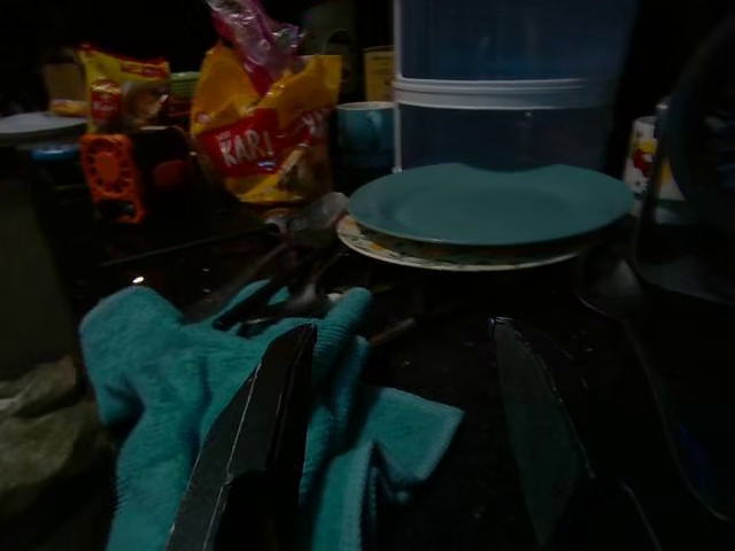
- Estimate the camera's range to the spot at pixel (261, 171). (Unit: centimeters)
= 49.8
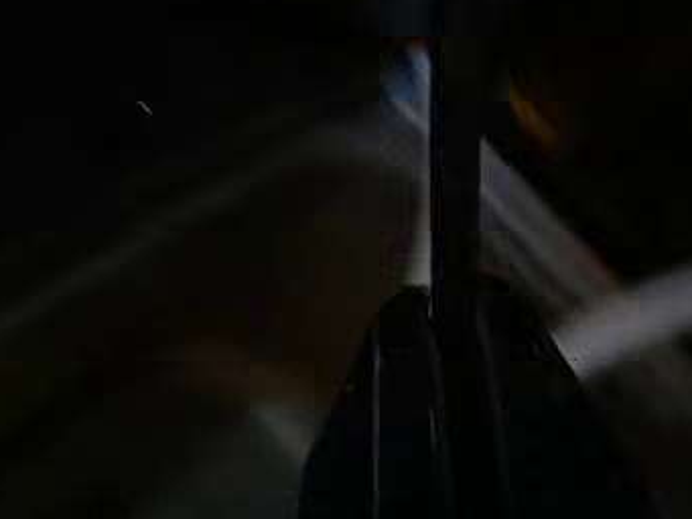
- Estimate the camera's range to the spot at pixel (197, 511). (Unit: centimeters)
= 38.7
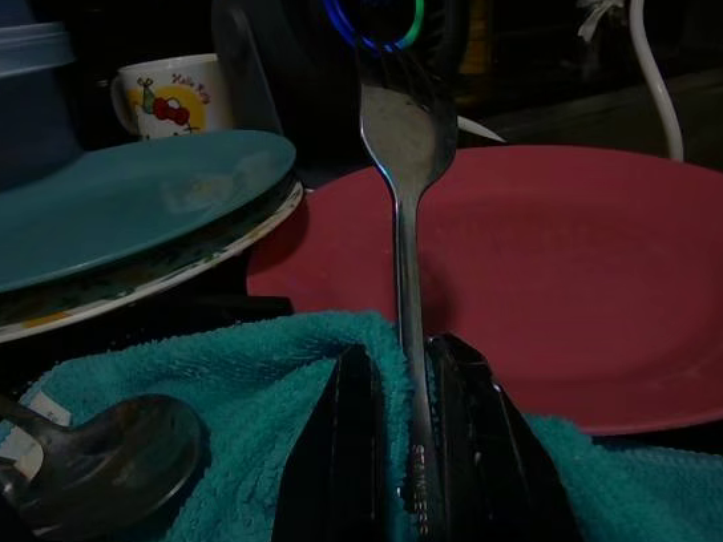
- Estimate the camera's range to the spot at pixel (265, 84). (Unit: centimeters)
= 35.6
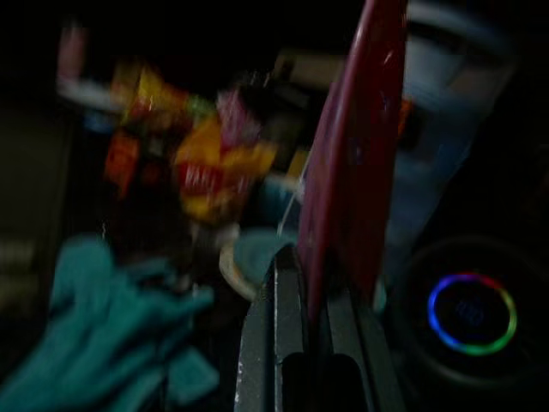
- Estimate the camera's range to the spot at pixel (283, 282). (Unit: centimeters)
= 8.1
